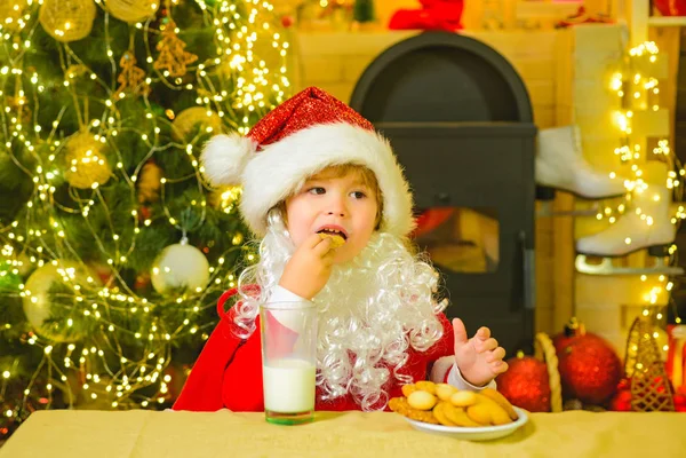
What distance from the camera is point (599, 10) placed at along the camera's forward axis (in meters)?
3.58

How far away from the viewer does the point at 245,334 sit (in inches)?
60.2

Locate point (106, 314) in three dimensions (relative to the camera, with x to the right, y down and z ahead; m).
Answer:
(-0.65, 0.23, 2.69)

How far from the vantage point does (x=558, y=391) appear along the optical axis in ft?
8.59

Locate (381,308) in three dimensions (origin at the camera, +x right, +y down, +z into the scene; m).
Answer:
(0.06, 0.13, 1.58)

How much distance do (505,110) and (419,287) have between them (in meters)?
1.74

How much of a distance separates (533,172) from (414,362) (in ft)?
4.97

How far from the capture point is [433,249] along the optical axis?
319cm

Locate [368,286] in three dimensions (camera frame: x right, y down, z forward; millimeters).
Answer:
(42, 94, 1598)

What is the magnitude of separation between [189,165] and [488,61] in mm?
1043

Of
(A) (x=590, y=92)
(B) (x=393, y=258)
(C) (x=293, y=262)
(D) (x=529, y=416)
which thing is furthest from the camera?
(A) (x=590, y=92)

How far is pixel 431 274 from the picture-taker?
1.68 metres

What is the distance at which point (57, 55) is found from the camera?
2648 mm

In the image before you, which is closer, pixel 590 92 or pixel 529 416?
pixel 529 416

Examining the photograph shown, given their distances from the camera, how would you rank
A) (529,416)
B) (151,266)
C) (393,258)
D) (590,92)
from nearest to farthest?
1. (529,416)
2. (393,258)
3. (151,266)
4. (590,92)

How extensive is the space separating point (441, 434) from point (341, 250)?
505mm

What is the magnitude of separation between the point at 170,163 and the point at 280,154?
3.87ft

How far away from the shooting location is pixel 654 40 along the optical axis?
3.42 meters

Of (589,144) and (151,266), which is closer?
(151,266)

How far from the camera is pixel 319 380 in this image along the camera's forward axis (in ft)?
4.95

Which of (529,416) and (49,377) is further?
(49,377)

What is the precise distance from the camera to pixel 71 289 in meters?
2.62

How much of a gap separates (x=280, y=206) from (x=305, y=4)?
83.7 inches
